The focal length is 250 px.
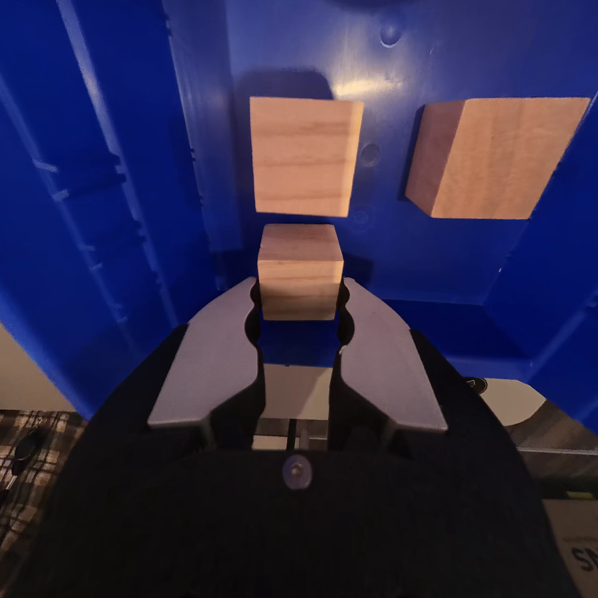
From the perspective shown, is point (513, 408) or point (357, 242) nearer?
point (357, 242)

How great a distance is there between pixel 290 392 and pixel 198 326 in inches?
6.98

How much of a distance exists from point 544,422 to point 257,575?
7.111ft

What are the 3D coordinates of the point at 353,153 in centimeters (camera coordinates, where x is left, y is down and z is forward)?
(-2.0, -5.3, 9.2)

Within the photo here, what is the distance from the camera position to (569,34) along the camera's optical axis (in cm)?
9.8

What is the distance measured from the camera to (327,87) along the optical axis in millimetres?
112

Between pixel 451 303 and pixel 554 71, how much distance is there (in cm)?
11.9

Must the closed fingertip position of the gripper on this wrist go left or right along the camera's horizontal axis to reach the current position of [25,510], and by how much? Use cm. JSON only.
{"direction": "left", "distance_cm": 35.7}

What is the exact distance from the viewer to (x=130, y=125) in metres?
0.091

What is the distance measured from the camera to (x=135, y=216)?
0.099m

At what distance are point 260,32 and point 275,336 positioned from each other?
138 millimetres

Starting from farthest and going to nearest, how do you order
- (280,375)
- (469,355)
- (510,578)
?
(280,375), (469,355), (510,578)

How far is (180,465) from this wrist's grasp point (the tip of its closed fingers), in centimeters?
10.6

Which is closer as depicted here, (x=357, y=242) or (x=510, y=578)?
(x=510, y=578)

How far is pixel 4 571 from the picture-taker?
0.293 m

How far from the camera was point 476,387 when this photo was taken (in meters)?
0.225

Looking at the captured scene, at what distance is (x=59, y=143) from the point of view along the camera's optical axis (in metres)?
0.070

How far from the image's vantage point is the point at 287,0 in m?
0.098

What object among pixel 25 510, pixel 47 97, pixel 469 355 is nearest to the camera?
pixel 47 97

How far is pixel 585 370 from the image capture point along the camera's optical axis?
0.371ft

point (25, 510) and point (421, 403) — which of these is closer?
point (421, 403)

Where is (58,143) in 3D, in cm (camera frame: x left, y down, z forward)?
(6.7, -4.3, 7.0)

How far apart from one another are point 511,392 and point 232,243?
27.2cm

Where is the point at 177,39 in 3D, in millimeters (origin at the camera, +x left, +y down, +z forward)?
(51, -109, 105)

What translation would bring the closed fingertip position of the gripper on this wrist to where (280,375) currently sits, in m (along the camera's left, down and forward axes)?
(0.017, 0.080, 0.088)

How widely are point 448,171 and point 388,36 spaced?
6.2 cm

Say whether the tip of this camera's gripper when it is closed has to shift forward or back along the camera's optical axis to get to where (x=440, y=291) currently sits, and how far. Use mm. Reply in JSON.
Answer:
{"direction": "forward", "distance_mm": 25}
